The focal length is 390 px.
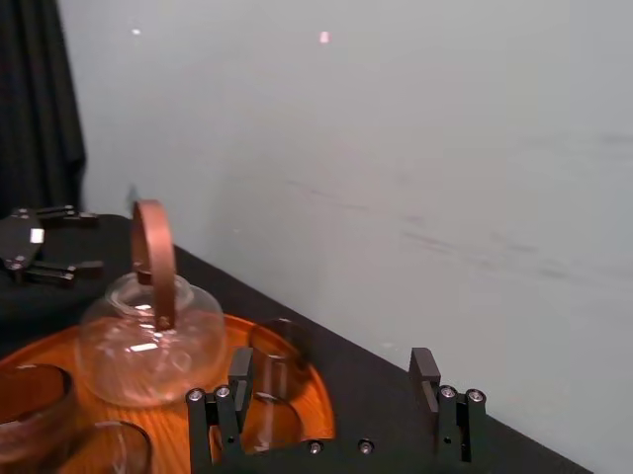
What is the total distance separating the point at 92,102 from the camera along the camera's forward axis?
903 mm

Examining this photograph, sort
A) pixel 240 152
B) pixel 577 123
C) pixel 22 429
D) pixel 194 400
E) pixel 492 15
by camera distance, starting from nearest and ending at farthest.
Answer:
pixel 194 400 < pixel 22 429 < pixel 577 123 < pixel 492 15 < pixel 240 152

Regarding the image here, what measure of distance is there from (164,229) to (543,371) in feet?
1.229

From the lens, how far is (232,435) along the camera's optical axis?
5.51 inches

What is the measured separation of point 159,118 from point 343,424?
628 millimetres

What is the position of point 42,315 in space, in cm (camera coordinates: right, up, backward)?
(-35.4, -9.3, -49.3)

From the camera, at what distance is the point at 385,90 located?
1.384 ft

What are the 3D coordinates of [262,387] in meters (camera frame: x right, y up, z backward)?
(-0.055, -0.142, -0.380)

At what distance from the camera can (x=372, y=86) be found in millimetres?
431

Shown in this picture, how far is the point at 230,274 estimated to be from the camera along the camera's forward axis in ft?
2.218

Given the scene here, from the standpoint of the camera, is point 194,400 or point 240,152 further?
point 240,152

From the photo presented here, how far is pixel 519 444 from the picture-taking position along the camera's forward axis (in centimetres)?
36.9

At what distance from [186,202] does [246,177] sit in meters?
0.185

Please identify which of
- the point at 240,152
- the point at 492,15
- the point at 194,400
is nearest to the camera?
the point at 194,400

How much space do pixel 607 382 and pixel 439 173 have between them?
0.242 meters

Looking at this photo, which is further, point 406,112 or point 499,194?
point 406,112

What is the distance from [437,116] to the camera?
39.0 centimetres

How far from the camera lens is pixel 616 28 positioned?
290 millimetres

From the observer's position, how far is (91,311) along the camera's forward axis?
0.383 metres

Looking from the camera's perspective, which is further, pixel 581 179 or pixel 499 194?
pixel 499 194

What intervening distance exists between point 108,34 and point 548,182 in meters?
0.865

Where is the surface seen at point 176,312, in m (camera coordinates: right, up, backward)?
(-0.133, -0.065, -0.363)

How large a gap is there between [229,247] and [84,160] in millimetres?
591
